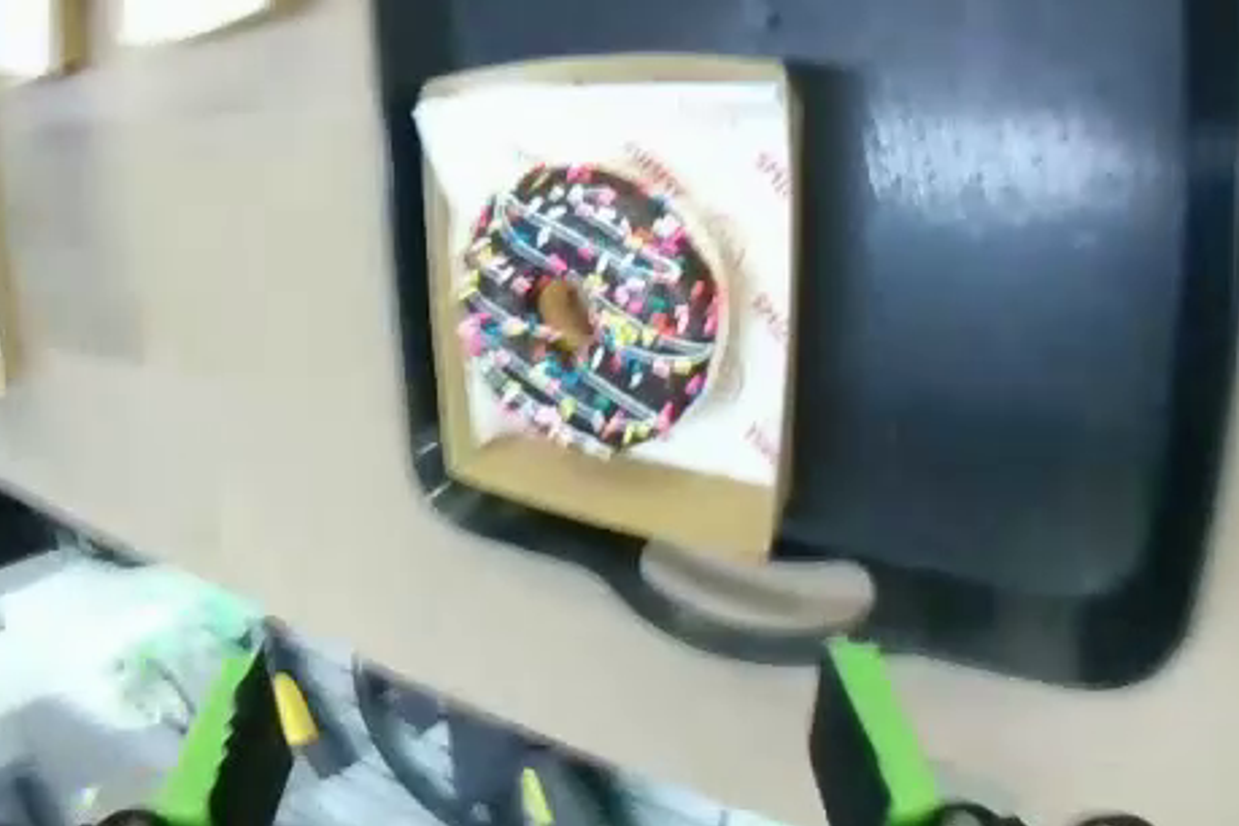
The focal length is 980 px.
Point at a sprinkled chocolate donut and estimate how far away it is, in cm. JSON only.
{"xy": [611, 376], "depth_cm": 30.2}
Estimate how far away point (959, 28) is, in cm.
24.3
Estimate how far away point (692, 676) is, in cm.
36.8
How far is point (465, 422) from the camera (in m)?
0.36
